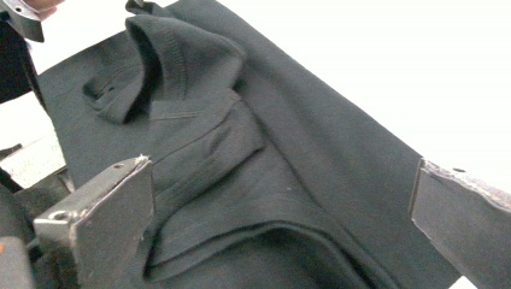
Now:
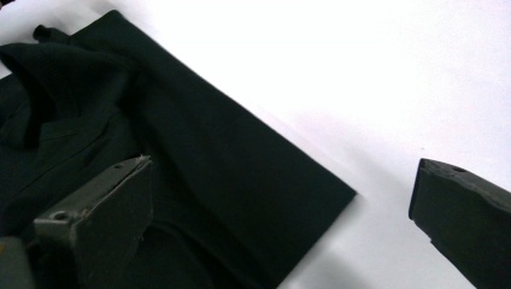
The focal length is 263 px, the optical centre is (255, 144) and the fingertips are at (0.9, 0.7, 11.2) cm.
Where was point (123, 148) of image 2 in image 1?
[249, 140]
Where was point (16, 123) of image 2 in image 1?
[120, 97]
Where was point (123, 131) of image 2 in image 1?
[248, 122]
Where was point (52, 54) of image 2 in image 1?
[177, 31]
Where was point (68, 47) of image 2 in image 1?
[189, 25]
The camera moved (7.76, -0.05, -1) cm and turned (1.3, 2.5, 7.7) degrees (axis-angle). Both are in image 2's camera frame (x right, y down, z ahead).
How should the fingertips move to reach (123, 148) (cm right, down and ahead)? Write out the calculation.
In image 1: (249, 140)
Lens distortion: small
Corrected for the turn = (249, 140) rotated by (-1.3, -2.5, -7.7) degrees = (237, 148)
Parallax in x = 237 - 123 = 114 px
Pixels from centre = 237 - 255 = -18 px
Depth = (focal length * move right - pixels from centre * move ahead) / parallax = (263 * 7.76 - (-18) * (-1)) / 114 = (2040.88 - 18) / 114 = 2022.88 / 114 = 17.7 cm
Right of the camera = (x - centre x) * depth / focal length = (123 - 255) * 17.7 / 263 = -8.9 cm
Down from the camera = (y - centre y) * depth / focal length = (148 - 144) * 17.7 / 263 = 0.3 cm
From the fingertips = (right, down, depth) - fingertips = (-8.9, 0.3, 17.7) - (0.9, 0.7, 11.2) = (-9.8, -0.4, 6.5) cm
Between the fingers? no
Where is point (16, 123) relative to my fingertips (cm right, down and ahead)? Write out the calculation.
In image 1: (120, 97)
Lens distortion: small
Corrected for the turn = (120, 97) rotated by (-1.3, -2.5, -7.7) degrees = (101, 122)
Parallax in x = 101 - 16 = 85 px
Pixels from centre = 101 - 255 = -154 px
Depth = (focal length * move right - pixels from centre * move ahead) / parallax = (263 * 7.76 - (-154) * (-1)) / 85 = (2040.88 - 154) / 85 = 1886.88 / 85 = 22.2 cm
Right of the camera ~ -20.4 cm
Down from the camera ~ -1.8 cm
From the fingertips = (right, down, depth) - fingertips = (-20.4, -1.8, 22.2) - (0.9, 0.7, 11.2) = (-21.3, -2.5, 11.0) cm
Between the fingers? no
